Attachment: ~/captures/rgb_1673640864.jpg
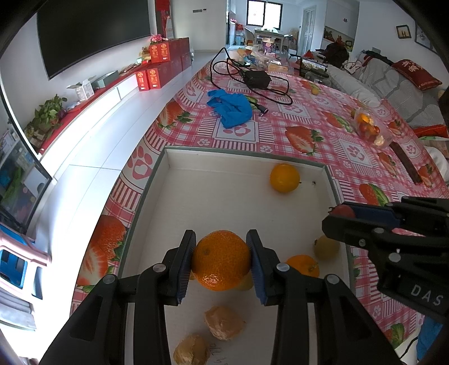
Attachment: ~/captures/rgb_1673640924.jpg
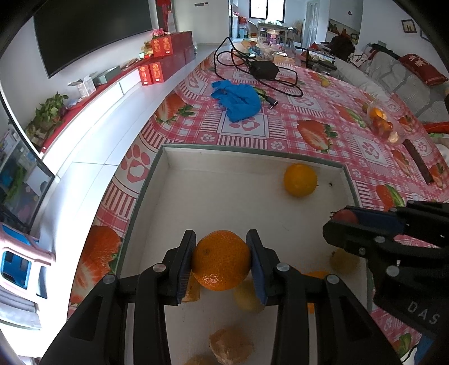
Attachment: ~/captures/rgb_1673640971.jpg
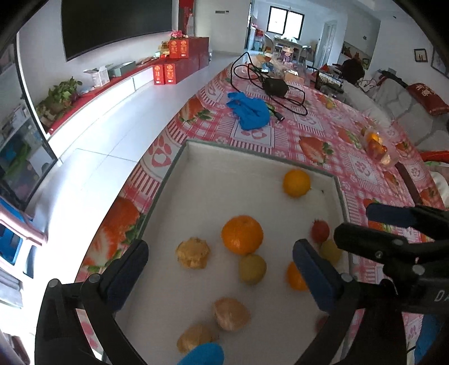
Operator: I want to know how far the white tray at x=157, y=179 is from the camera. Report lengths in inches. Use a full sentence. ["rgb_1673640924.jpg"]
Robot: Measured from the camera, the white tray at x=157, y=179 is 6.4 in away.
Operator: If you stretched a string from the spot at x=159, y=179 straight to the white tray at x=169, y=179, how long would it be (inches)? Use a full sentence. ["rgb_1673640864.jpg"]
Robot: The white tray at x=169, y=179 lies at a distance from the spot at x=159, y=179 of about 0.7 in.
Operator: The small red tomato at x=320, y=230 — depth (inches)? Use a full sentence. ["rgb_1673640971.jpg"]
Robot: The small red tomato at x=320, y=230 has a depth from the camera of 6.5 in.
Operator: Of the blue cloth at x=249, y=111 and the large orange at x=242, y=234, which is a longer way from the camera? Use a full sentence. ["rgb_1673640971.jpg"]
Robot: As for the blue cloth at x=249, y=111 and the large orange at x=242, y=234, the farther away is the blue cloth.
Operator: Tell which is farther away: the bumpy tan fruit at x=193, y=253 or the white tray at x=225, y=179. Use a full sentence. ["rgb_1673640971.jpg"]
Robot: Comparing how far the bumpy tan fruit at x=193, y=253 and the white tray at x=225, y=179 are from the camera, the farther is the white tray.
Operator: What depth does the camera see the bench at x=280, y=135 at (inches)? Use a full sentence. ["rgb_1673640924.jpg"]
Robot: The range from the camera to the bench at x=280, y=135 is 9.3 in.
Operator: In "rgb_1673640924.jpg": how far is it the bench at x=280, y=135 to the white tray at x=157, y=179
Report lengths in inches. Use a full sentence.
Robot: The distance of the bench at x=280, y=135 from the white tray at x=157, y=179 is about 7.2 in.
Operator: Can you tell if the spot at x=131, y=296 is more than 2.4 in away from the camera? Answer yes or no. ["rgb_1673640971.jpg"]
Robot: yes
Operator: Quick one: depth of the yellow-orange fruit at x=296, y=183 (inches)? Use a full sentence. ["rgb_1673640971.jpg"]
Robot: The camera is separated from the yellow-orange fruit at x=296, y=183 by 7.6 in.
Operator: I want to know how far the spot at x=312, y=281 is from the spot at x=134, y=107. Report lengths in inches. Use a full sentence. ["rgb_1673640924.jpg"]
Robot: The actual distance between the spot at x=312, y=281 and the spot at x=134, y=107 is close to 70.8 in.
